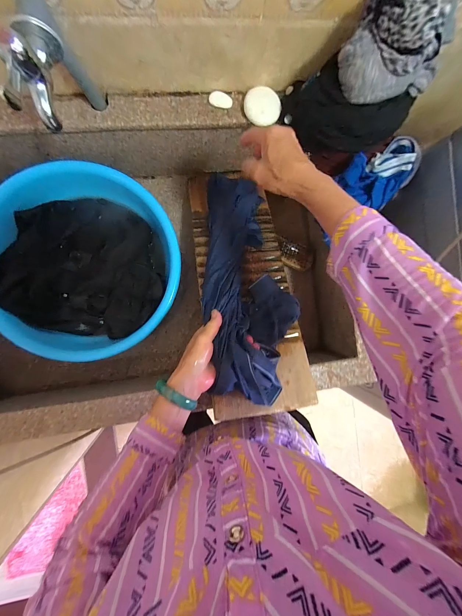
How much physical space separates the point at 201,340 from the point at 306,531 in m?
0.221

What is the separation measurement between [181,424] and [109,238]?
0.350m

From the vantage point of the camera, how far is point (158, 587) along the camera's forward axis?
7.06 inches

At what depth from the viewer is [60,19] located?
0.281m

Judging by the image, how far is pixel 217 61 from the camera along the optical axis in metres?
0.350

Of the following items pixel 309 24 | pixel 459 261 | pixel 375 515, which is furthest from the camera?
pixel 459 261

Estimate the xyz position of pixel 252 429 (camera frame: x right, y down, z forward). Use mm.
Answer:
(36, 204, 409)

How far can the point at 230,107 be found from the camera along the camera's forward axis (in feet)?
1.337

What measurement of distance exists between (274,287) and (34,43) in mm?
415

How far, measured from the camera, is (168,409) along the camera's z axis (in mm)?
312

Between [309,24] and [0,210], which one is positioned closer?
[309,24]

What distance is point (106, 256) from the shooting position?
45.5 centimetres

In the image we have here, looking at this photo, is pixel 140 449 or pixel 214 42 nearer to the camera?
pixel 140 449

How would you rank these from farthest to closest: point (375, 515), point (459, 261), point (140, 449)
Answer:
point (459, 261), point (140, 449), point (375, 515)

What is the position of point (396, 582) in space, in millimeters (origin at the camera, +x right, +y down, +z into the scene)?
(91, 152, 134)

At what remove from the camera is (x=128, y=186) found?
0.454 m

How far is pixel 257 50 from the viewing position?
343mm

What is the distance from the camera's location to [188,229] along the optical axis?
1.874 feet

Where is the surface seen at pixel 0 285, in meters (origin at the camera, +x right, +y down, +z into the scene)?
(-0.413, -0.041, 0.435)

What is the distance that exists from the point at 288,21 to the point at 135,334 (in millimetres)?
509

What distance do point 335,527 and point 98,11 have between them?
55.9 cm

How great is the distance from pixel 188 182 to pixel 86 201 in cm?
21.7

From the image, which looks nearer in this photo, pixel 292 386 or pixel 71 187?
pixel 292 386
